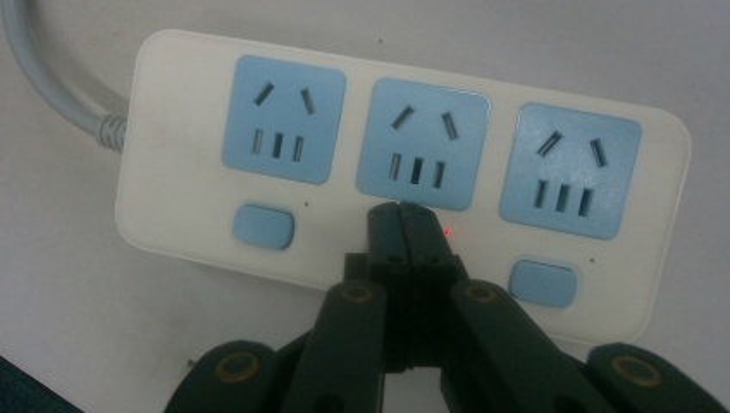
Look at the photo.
Prompt: need width of the blue switch at <262, 224>
Reply in plain English.
Response: Side to side, the width of the blue switch at <262, 224> is about 1.1 cm.

Prompt: How long is the blue switch at <262, 224> physically? Reply in plain English.
Response: Judging from the image, the blue switch at <262, 224> is about 1.8 cm long.

Prompt: Any idea how far the blue switch at <262, 224> is from the power strip at <284, 135>? Reply in plain English.
Response: The blue switch at <262, 224> and the power strip at <284, 135> are 2.7 cm apart.

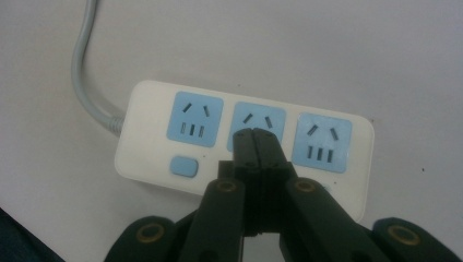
Prompt: Any idea how far the power strip at <183, 119> is from the blue switch at <183, 165>? Reply in plain English.
Response: The power strip at <183, 119> and the blue switch at <183, 165> are 3.1 cm apart.

